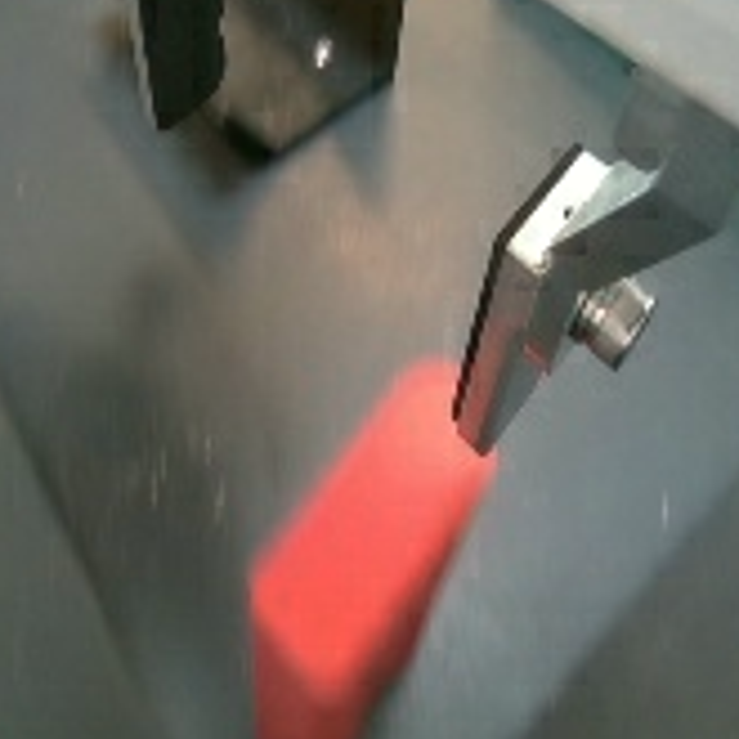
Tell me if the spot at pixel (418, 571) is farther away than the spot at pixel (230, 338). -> No
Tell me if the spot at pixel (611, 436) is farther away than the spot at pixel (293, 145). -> No
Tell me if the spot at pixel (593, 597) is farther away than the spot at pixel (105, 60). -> No
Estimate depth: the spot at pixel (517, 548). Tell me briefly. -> 26 cm from the camera.
